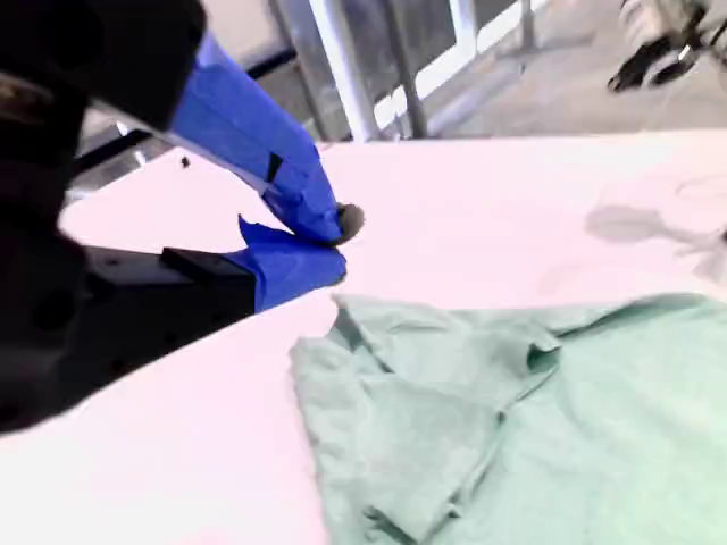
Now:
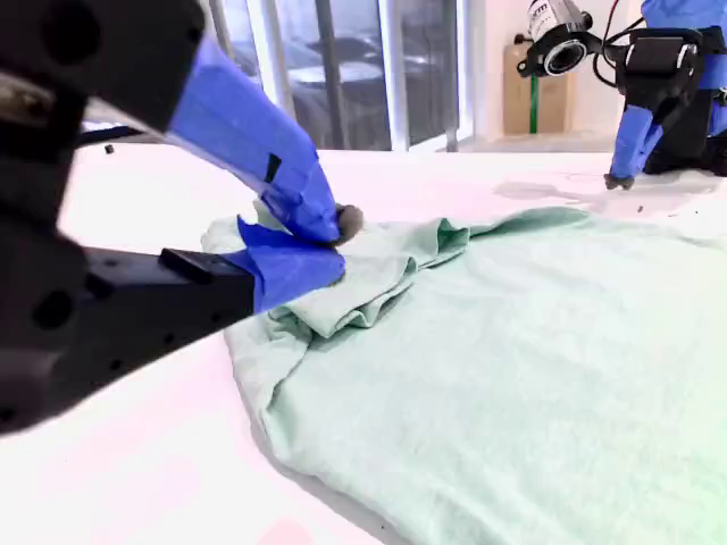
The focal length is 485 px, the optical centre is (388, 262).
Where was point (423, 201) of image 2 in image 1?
[502, 247]
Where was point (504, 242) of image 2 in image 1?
[604, 344]
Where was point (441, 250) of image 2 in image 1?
[531, 370]
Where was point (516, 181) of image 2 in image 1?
[611, 202]
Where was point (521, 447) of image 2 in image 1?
out of view
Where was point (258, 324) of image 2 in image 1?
[356, 513]
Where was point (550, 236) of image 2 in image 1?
[659, 337]
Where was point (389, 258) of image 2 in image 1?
[475, 401]
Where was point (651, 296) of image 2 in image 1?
out of view
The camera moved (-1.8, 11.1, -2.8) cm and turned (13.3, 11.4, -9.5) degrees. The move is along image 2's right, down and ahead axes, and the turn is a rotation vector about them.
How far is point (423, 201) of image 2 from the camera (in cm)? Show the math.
Same point in image 1: (502, 247)
Lens distortion: small
Corrected for the turn = (502, 247) rotated by (-13.3, -11.4, 9.5) degrees = (396, 371)
Shift in y = 371 - 201 = 170 px
Pixels from centre = 371 - 262 = 109 px
Depth = (focal length * move down - pixels from centre * move ahead) / shift = (485 * 11.1 - 109 * (-2.8)) / 170 = (5383.5 - (-305.2)) / 170 = 5688.7 / 170 = 33.5 cm
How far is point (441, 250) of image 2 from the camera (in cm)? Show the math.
Same point in image 1: (531, 370)
Lens distortion: too large to triangulate
Depth ~ 22.9 cm
